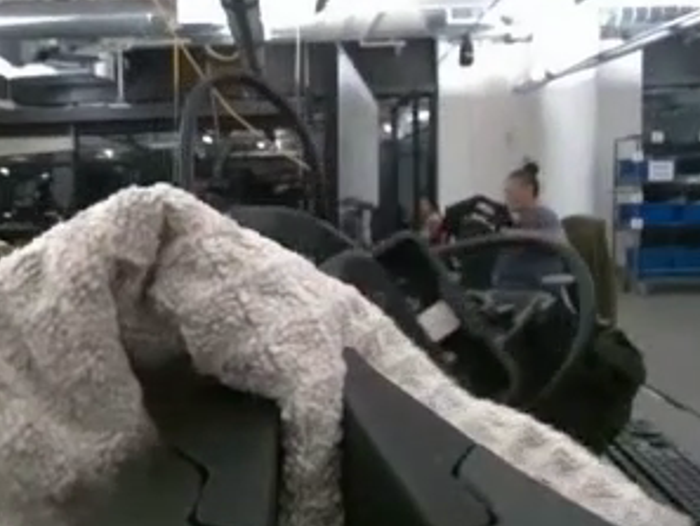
Find the difference in distance from the camera, the white towel at pixel (107, 366) versus the spot at pixel (258, 503). I need it in feet.

0.1 ft

Tell me which of the spot at pixel (609, 128) and the spot at pixel (20, 29) sits nearer to the lens.

The spot at pixel (20, 29)

What depth does the camera see the spot at pixel (404, 12) at, in feet?

17.6 ft

Depth reading at the spot at pixel (427, 53), in feet?

18.3 ft

Find out if the spot at pixel (236, 503) is farther than 0.34 ft from the camera

No

What's the depth to the spot at pixel (67, 156), in feet?

17.6 ft

